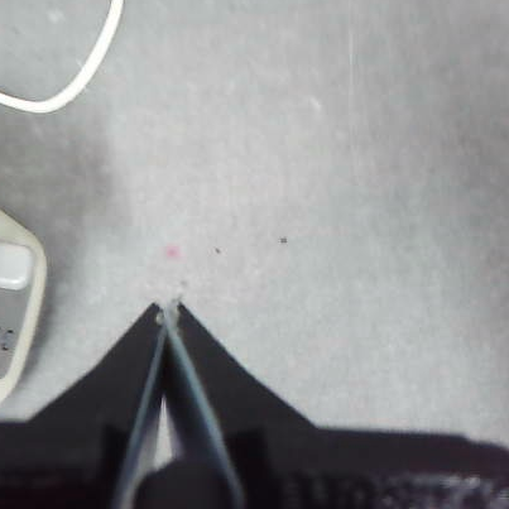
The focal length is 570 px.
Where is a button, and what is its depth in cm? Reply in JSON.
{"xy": [4, 267], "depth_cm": 31.5}
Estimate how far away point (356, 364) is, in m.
0.41
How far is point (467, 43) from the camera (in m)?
0.48
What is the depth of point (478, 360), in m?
0.40
